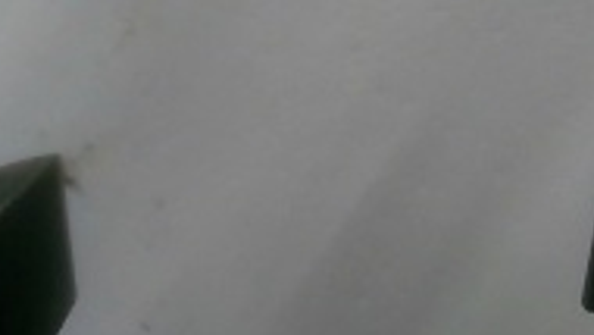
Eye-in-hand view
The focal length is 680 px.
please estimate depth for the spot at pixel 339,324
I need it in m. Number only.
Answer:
0.167
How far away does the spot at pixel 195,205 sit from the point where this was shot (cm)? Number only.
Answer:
16.7
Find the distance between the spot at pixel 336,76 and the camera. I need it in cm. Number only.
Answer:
16.1
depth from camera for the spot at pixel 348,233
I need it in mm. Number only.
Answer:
165
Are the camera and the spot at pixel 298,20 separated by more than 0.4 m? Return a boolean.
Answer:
False
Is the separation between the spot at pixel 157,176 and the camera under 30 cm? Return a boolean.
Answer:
True
